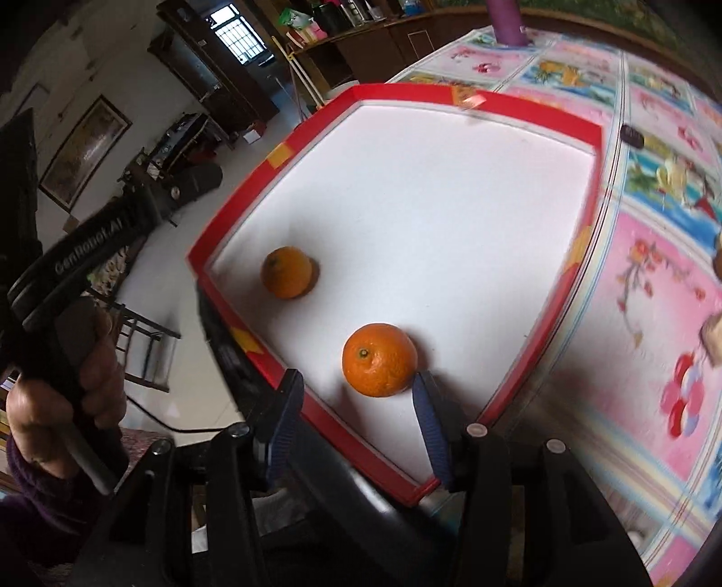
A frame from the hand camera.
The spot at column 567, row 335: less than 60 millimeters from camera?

no

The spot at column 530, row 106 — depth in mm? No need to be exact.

approx. 136 millimeters

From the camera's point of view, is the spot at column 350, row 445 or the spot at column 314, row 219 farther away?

the spot at column 314, row 219

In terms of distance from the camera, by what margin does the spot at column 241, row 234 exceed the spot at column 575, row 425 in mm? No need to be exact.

approx. 159 millimeters

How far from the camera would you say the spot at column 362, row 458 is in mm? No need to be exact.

approx. 113 millimeters

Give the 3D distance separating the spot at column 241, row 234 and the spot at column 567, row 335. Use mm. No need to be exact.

approx. 267 millimeters

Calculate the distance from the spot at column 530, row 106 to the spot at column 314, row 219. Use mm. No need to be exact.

approx. 192 millimeters

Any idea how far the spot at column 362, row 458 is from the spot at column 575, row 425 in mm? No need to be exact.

approx. 99 millimeters

